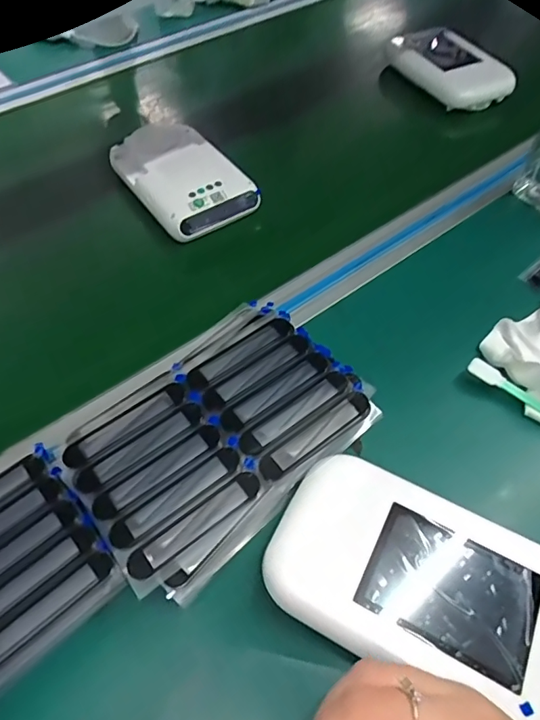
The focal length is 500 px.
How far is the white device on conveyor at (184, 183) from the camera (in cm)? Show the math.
Edge pixels: (141, 127), (225, 225)
Actual span: about 12.4 cm
Span in the image = sqrt((225 - 141)^2 + (225 - 127)^2) = 129 px
Depth = focal length * actual span / span in the image = 500 * 12.4 / 129 = 48.1 cm
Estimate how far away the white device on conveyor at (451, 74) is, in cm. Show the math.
Edge pixels: (395, 36), (500, 102)
Actual span: about 14.6 cm
Span in the image = sqrt((500 - 395)^2 + (102 - 36)^2) = 124 px
Depth = focal length * actual span / span in the image = 500 * 14.6 / 124 = 58.9 cm
